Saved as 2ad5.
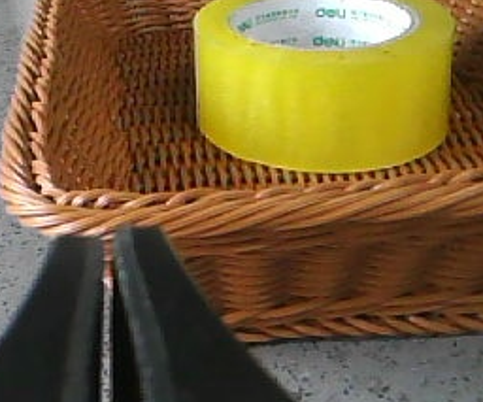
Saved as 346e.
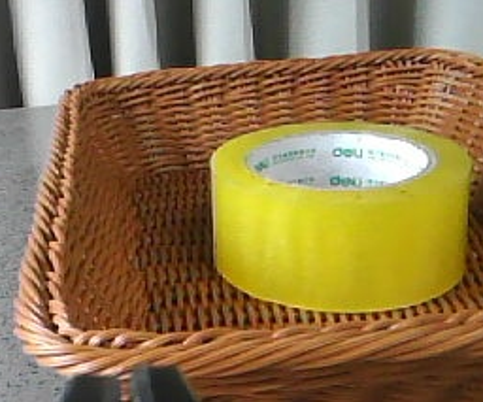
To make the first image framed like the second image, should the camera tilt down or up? up
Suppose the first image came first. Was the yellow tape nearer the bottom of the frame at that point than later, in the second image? no
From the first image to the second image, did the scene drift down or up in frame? down
